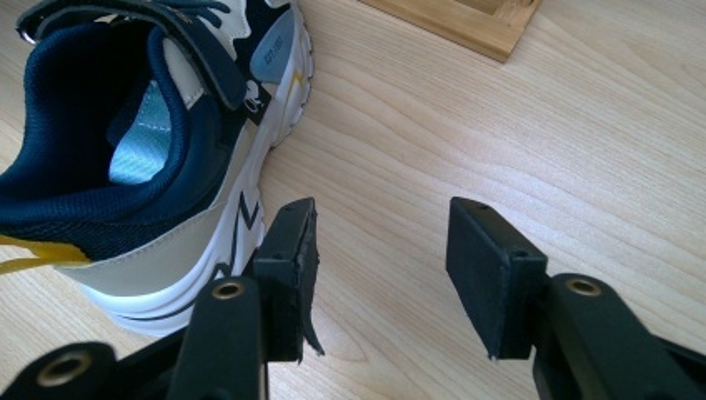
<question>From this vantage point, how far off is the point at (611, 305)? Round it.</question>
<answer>6 centimeters or so.</answer>
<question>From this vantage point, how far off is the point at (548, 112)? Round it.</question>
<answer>21 centimeters or so.</answer>
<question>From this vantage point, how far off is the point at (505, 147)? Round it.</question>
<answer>20 centimeters or so.</answer>
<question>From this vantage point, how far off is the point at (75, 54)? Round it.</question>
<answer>15 centimeters or so.</answer>
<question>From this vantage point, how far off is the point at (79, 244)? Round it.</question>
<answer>11 centimeters or so.</answer>
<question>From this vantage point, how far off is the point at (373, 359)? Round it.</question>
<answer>18 centimeters or so.</answer>
